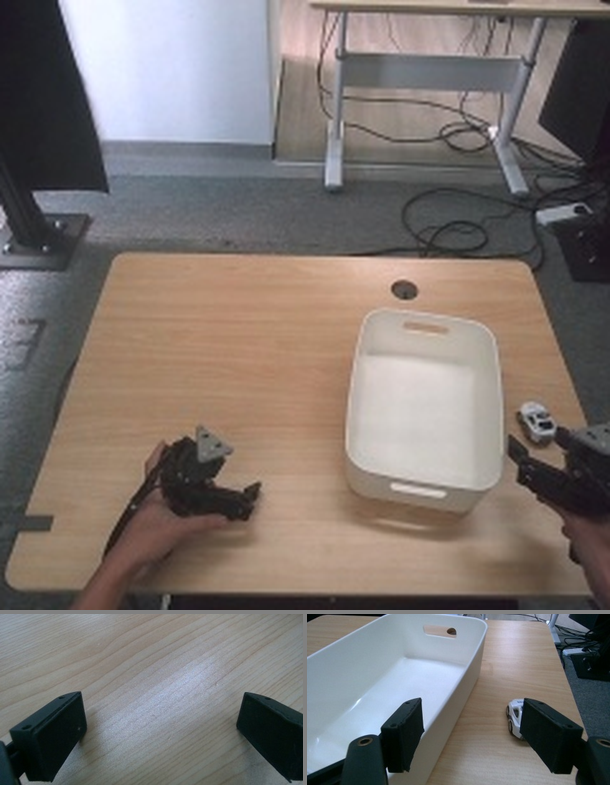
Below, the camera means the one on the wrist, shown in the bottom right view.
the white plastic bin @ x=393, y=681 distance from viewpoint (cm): 30.2
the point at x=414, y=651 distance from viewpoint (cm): 34.1
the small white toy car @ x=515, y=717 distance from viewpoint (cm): 20.3
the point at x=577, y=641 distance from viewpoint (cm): 150.4
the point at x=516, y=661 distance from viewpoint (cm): 32.6
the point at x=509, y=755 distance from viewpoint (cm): 19.6
